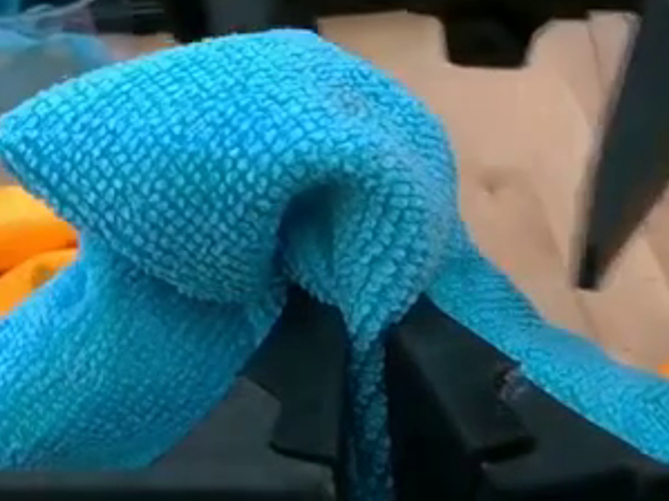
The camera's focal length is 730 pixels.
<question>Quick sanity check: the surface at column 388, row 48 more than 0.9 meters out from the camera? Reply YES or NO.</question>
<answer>NO</answer>
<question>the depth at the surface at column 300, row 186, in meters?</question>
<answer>0.091 meters</answer>
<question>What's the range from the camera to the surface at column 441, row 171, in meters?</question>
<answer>0.102 meters</answer>
